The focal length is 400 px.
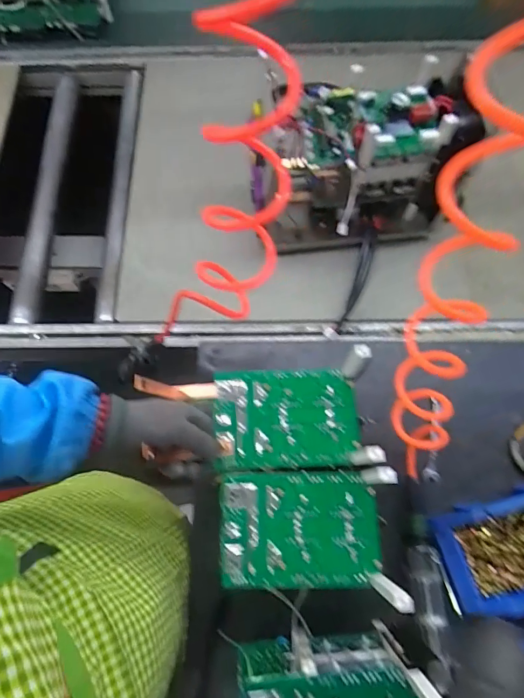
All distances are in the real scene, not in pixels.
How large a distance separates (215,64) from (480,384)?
0.842 m

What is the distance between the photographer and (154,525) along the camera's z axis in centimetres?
56.1

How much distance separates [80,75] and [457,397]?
1020 mm

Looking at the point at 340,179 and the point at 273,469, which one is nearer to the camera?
the point at 273,469

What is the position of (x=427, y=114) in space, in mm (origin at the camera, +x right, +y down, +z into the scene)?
(218, -310, 533)

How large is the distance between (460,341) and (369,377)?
0.155 m

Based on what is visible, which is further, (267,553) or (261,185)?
(261,185)

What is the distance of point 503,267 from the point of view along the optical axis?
70.7 centimetres

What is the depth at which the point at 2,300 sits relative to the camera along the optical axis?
3.276 ft

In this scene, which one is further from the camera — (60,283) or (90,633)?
(60,283)

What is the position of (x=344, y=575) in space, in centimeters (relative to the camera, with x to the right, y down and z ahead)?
(8.6, 23.5, 42.0)

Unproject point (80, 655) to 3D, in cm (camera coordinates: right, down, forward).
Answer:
(-14.5, 24.5, 32.3)

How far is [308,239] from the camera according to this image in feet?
2.286

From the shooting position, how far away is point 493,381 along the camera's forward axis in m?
0.614

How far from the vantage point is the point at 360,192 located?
1.986 ft

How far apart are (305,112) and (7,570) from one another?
0.589 meters

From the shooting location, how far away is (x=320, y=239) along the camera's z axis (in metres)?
0.687

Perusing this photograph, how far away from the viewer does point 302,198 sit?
0.646 meters

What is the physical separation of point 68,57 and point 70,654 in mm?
1069

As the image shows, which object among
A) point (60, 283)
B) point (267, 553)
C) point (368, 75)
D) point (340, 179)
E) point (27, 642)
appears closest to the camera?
point (27, 642)

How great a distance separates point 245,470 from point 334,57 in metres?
0.867

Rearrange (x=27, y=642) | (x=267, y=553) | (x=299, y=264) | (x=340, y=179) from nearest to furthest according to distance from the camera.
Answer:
(x=27, y=642)
(x=267, y=553)
(x=340, y=179)
(x=299, y=264)

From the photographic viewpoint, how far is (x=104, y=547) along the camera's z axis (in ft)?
1.453
